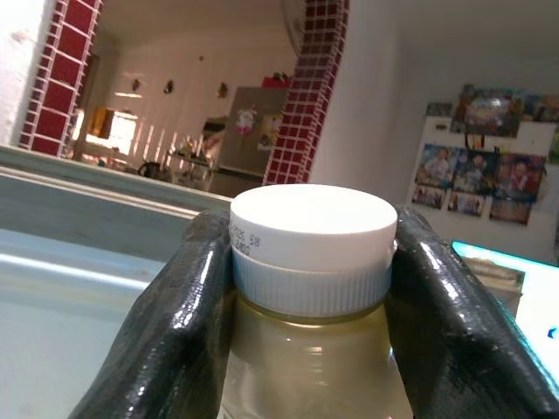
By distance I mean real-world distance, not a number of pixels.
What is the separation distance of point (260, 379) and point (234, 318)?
0.014 m

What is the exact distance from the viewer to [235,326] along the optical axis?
0.076 m

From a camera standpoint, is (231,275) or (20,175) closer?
(231,275)

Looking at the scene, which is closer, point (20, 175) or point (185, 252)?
point (185, 252)

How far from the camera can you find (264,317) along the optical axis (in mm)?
71

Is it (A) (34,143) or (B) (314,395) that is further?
(A) (34,143)

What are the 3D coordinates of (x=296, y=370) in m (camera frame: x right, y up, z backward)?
(0.004, -0.034, -0.072)

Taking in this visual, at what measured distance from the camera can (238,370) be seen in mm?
78

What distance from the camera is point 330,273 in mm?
65

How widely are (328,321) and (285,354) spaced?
1.2cm

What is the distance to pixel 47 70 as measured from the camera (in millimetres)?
647

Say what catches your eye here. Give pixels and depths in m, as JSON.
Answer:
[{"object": "bottle", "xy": [310, 263], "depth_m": 0.065}]

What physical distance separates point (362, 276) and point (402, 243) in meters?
0.013

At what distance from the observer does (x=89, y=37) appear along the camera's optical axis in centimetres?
68.6

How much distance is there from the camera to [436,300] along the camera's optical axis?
0.062 m

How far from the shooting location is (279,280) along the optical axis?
67mm

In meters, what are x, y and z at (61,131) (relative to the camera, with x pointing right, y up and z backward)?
(-0.416, 0.143, -0.678)
